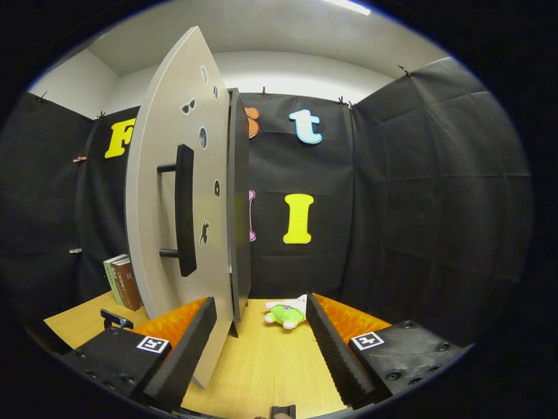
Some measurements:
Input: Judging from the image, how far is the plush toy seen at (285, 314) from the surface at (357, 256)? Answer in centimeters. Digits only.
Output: 60.5
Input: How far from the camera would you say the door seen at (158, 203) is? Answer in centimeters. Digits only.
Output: 15.2
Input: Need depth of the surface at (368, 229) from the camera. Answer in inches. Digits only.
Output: 37.4
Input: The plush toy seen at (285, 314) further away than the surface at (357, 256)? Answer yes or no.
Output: No
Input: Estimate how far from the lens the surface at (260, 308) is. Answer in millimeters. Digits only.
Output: 759
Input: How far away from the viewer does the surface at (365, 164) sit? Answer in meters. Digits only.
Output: 0.989
